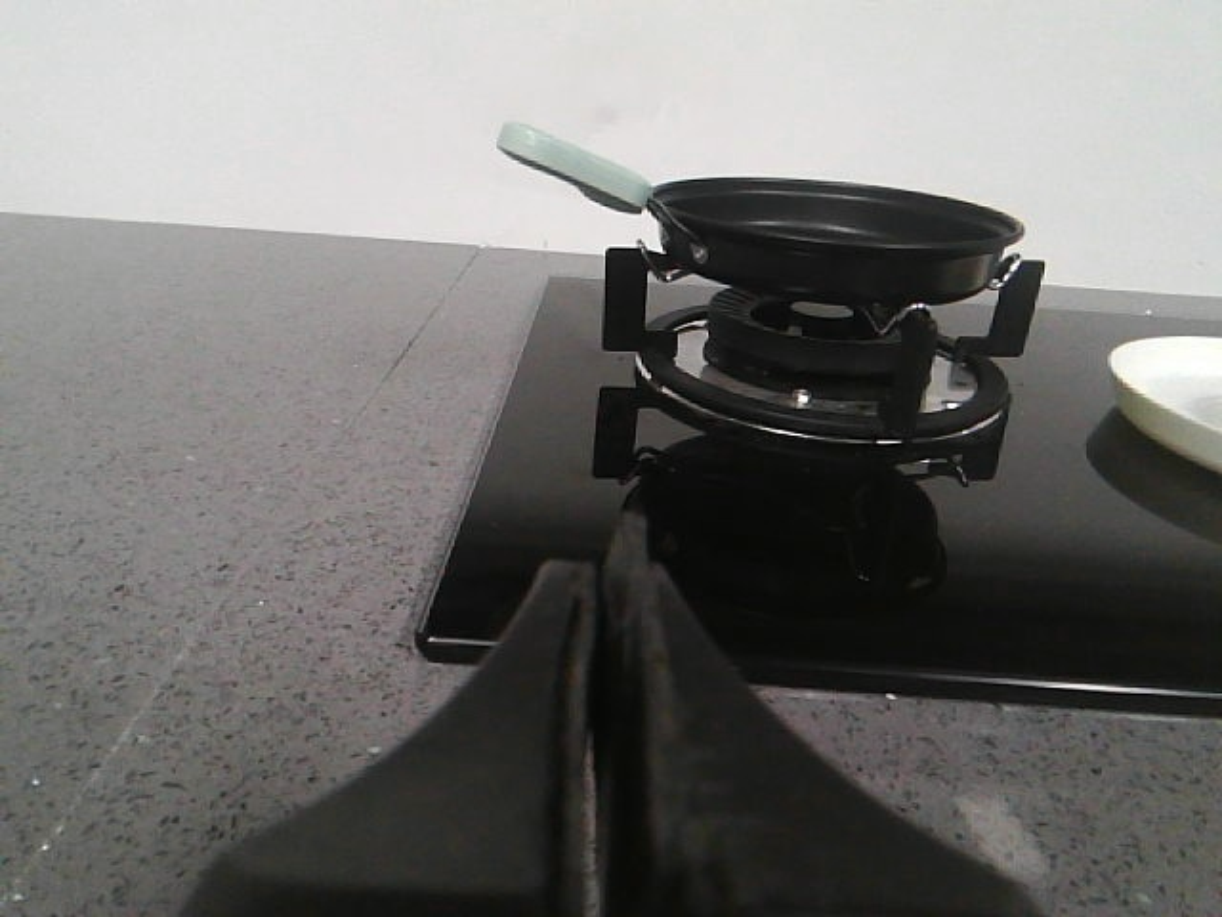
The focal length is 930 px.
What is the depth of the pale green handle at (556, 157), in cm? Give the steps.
Physical span ~ 6.1 cm
Endpoints: (503, 130), (646, 202)
Span in pixels = sqrt((646 - 503)**2 + (202 - 130)**2) = 160 px
Depth = focal length * physical span / span in pixels = 930 * 6.1 / 160 = 35.5 cm
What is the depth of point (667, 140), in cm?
69.6
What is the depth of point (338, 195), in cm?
71.9
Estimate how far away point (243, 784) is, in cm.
20.7
